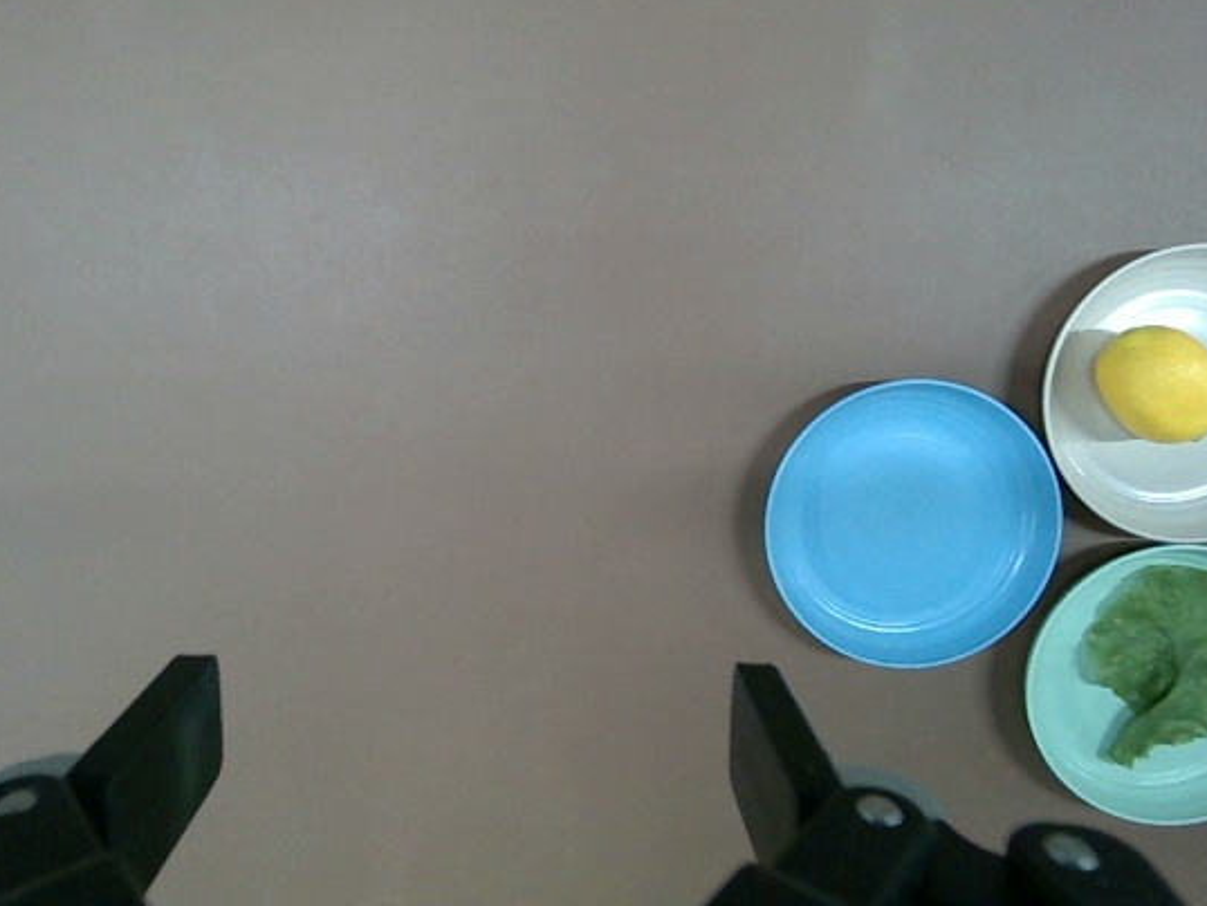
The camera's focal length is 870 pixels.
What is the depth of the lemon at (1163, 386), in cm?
50.8
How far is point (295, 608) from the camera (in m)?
0.620
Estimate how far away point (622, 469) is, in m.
0.603
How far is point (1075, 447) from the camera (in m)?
0.573
